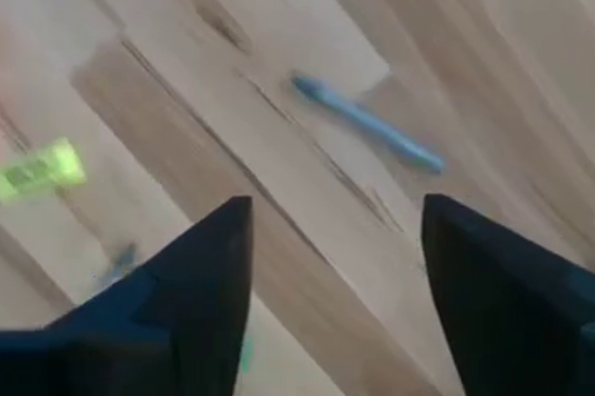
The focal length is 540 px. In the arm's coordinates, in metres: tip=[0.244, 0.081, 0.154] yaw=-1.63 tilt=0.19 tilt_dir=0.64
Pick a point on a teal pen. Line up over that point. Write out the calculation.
Teal pen: pixel (313, 89)
Going straight down, the gripper lands at: (356, 92)
Offset right in the picture ≈ -0.021 m
Offset up in the picture ≈ 0.001 m
Picture right, in the arm's axes = (cos(yaw), sin(yaw)) = (cos(-1.63), sin(-1.63)) = (-0.059, -0.998)
Picture up, in the arm's axes = (-sin(yaw), cos(yaw)) = (0.998, -0.059)
Move = offset right × picture right + offset up × picture up = -0.021 × (-0.059, -0.998) + 0.001 × (0.998, -0.059) = (0.002, 0.021) m
Target = tip + move = (0.244, 0.081) + (0.002, 0.021) = (0.246, 0.102) m
Distance to move = √(0.002² + 0.021²) = 0.021 m
Lined up before the move (within 0.02 m)? 0.021 ≥ 0.02, so no
